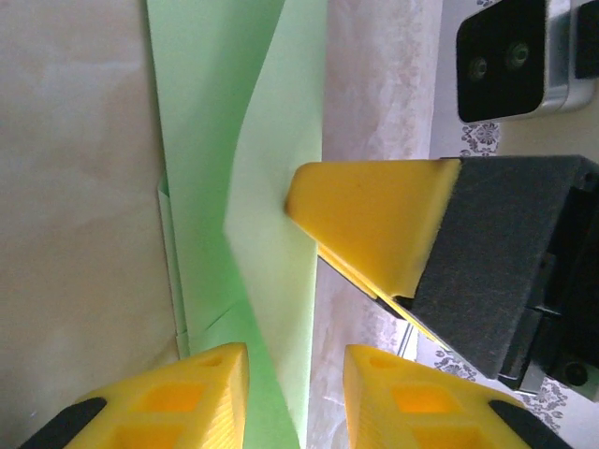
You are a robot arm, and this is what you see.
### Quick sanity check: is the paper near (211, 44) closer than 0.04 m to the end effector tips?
no

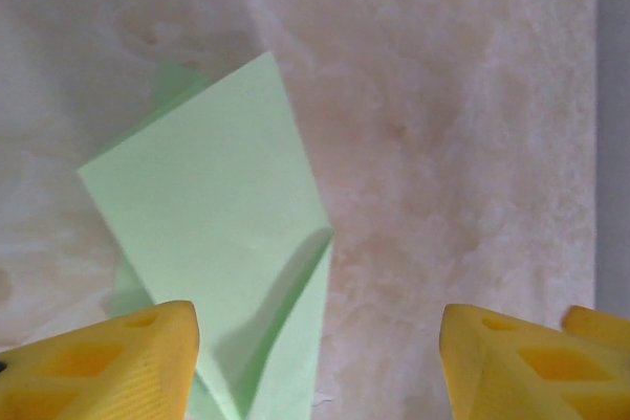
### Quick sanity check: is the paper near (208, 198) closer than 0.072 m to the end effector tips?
no

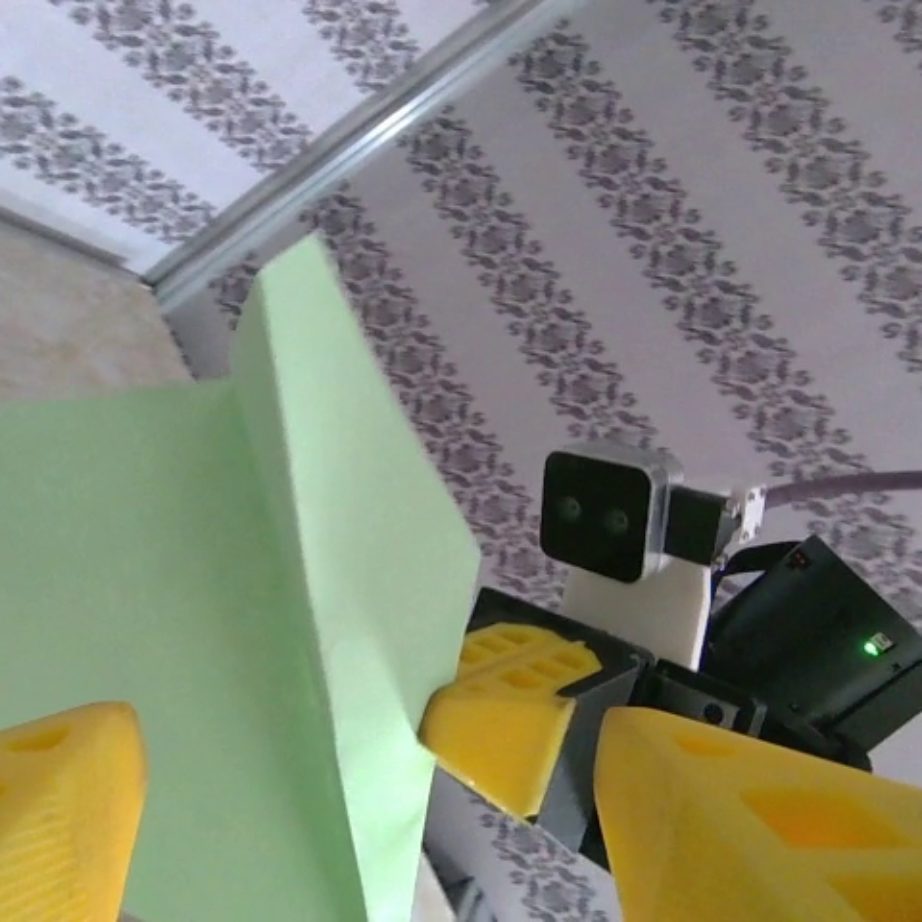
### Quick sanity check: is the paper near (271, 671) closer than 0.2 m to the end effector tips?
yes

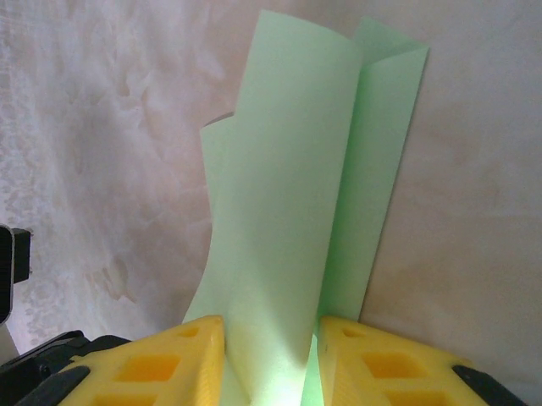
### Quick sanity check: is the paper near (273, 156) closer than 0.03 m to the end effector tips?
no

